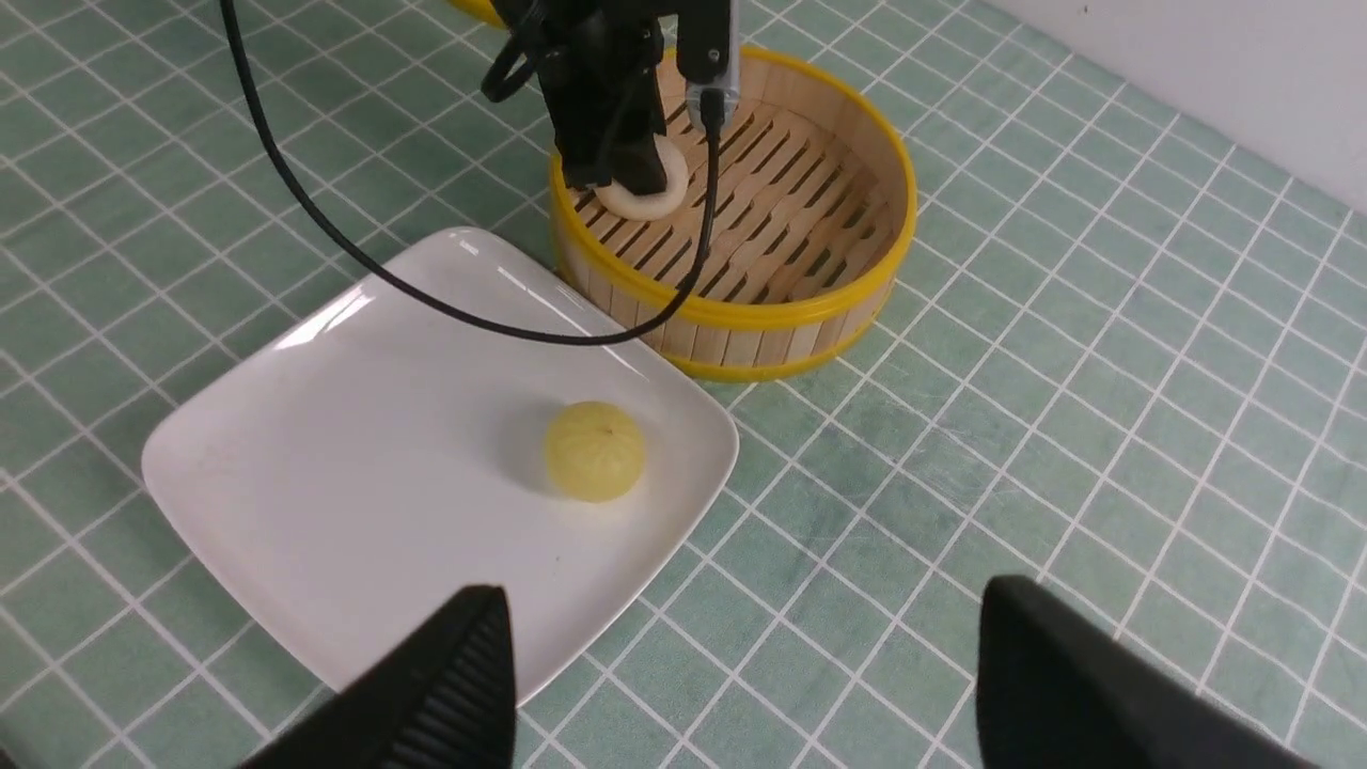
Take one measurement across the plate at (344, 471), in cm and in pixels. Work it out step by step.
Real size: about 21.5 cm
Edge pixels: (273, 636), (561, 347)
Size in the image = sqrt((561 - 273)^2 + (636 - 347)^2) = 408 px
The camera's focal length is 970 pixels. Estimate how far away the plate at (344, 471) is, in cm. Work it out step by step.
Distance from the camera = focal length * real size / size in the image = 970 * 21.5 / 408 = 51.1 cm
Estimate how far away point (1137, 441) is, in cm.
59.7
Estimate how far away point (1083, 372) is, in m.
0.621
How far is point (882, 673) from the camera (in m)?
0.495
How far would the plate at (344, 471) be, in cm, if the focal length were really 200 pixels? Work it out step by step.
Distance from the camera = focal length * real size / size in the image = 200 * 21.5 / 408 = 10.5 cm
